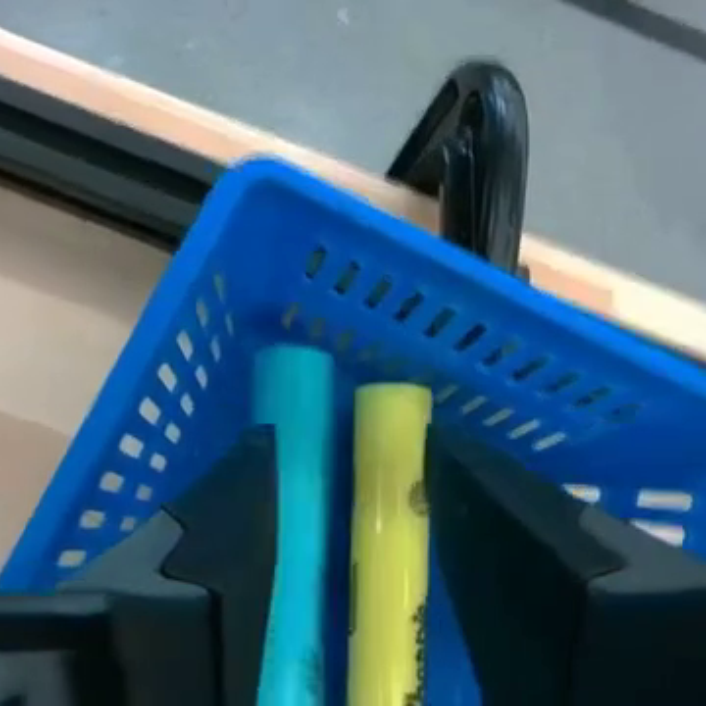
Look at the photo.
From the wrist camera view, is the teal marker seen at <291, 365> on the gripper's left side?
Answer:
yes
Test item: indicate whether the blue bin seen at <299, 267> is located left or right of the gripper.
Answer:
left
remaining gripper advance to the yellow marker seen at <391, 404>? I need it in cm. Digits only.
Answer:
2.3
How much do I need to move up or down, in my own frame, to center the gripper on the teal marker seen at <291, 365>? I need it in cm. Digits only. Count up as positive.
Answer:
0.7
How much lateral travel brings the tool tip in line with the yellow marker seen at <391, 404>? I need it in cm. Digits only. Count right as positive.
Answer:
0.8
